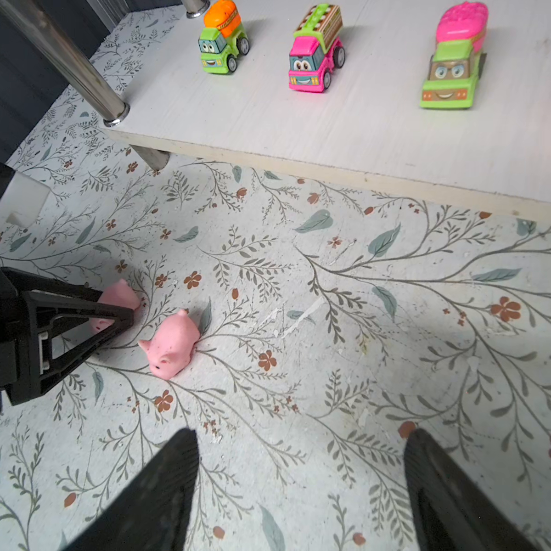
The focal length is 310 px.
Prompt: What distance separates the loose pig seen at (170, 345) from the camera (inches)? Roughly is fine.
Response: From the lens, the loose pig seen at (170, 345) is about 9 inches away.

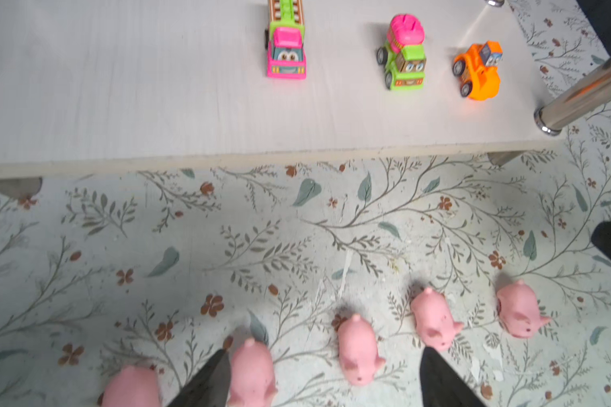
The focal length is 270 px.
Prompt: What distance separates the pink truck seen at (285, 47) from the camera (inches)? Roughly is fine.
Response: From the lens, the pink truck seen at (285, 47) is about 7 inches away.

